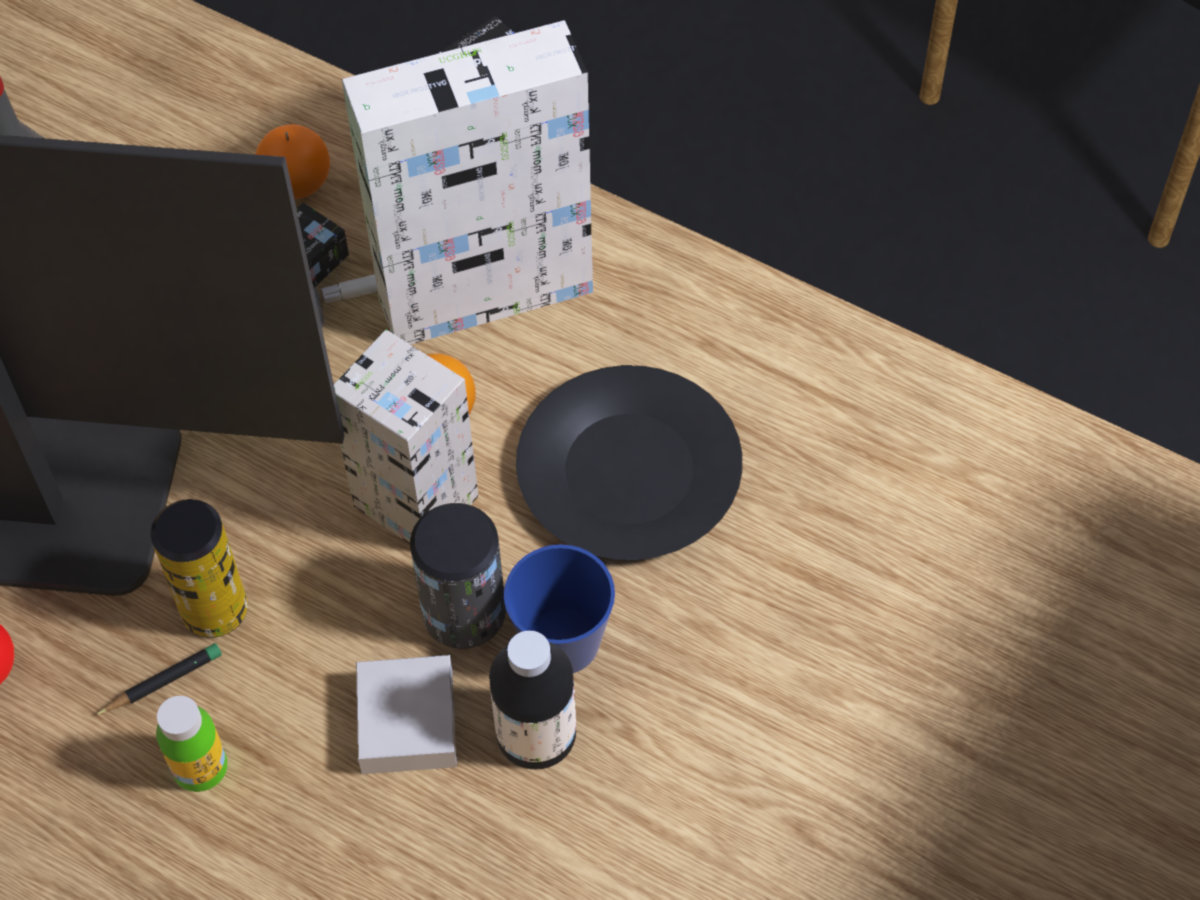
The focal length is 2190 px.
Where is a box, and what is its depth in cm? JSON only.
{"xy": [404, 434], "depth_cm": 160.8}
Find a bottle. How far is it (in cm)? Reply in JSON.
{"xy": [533, 701], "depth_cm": 157.0}
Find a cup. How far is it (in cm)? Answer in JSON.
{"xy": [562, 599], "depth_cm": 171.7}
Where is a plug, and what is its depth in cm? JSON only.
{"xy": [350, 289], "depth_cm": 187.9}
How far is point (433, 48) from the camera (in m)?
3.123
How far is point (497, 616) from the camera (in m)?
1.696
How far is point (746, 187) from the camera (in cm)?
298.8
